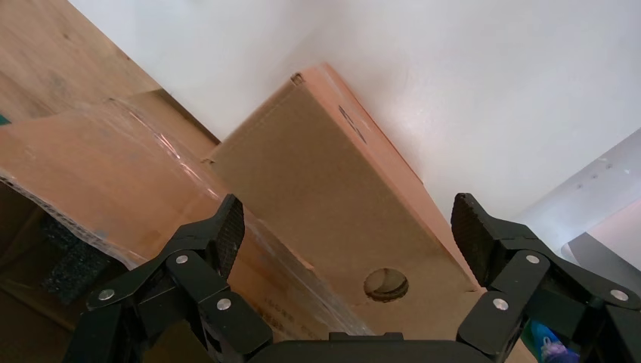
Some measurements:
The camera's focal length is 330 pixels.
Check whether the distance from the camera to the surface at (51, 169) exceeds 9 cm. Yes
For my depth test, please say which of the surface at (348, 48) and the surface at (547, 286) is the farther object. surface at (348, 48)
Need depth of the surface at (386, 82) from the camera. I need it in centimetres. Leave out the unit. 35.4
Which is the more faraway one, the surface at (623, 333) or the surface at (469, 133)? surface at (469, 133)
